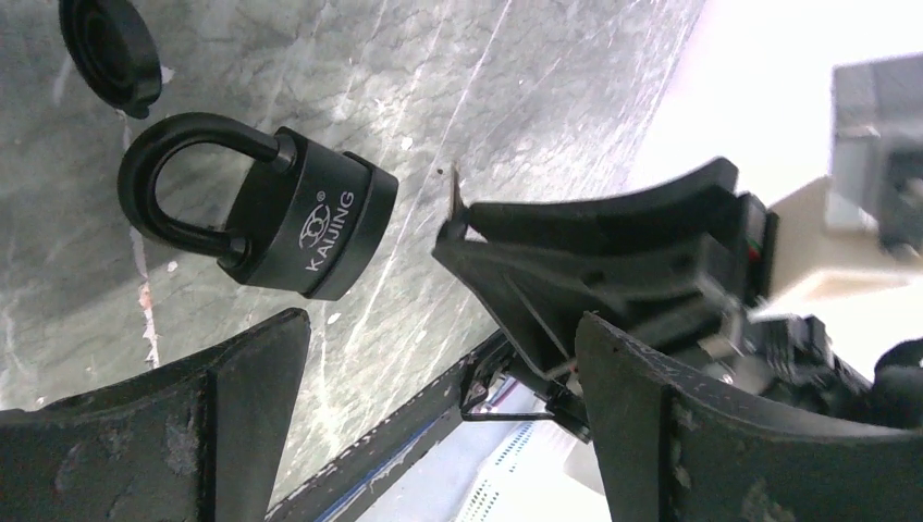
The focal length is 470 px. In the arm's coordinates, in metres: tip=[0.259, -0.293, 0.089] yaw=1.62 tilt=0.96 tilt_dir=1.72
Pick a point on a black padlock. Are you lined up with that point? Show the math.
Black padlock: at (296, 241)
Spot straight below the gripper: (328, 252)
Gap right in the image: about -0.010 m
Gap up in the image: about 0.013 m
Image right, in the arm's axes = (cos(yaw), sin(yaw)) = (cos(1.62), sin(1.62)) = (-0.049, 0.999)
Image up, in the arm's axes = (-sin(yaw), cos(yaw)) = (-0.999, -0.049)
Move = gap right * image right + gap up * image up = -0.010 * (-0.049, 0.999) + 0.013 * (-0.999, -0.049) = (-0.012, -0.011) m
New position = tip + move = (0.259, -0.293) + (-0.012, -0.011) = (0.247, -0.304) m
Length of the move = sqrt((-0.012)^2 + (-0.011)^2) = 0.016 m
Lined up (within 0.02 m)? 0.016 < 0.02, so yes
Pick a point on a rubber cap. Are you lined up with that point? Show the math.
Rubber cap: at (103, 29)
Spot straight below the gripper: (328, 252)
Gap right in the image: about -0.034 m
Gap up in the image: about 0.086 m
Image right, in the arm's axes = (cos(yaw), sin(yaw)) = (cos(1.62), sin(1.62)) = (-0.049, 0.999)
Image up, in the arm's axes = (-sin(yaw), cos(yaw)) = (-0.999, -0.049)
Move = gap right * image right + gap up * image up = -0.034 * (-0.049, 0.999) + 0.086 * (-0.999, -0.049) = (-0.084, -0.038) m
New position = tip + move = (0.259, -0.293) + (-0.084, -0.038) = (0.175, -0.331) m
Length of the move = sqrt((-0.084)^2 + (-0.038)^2) = 0.092 m
Lined up (within 0.02 m)? 0.092 >= 0.02, so no
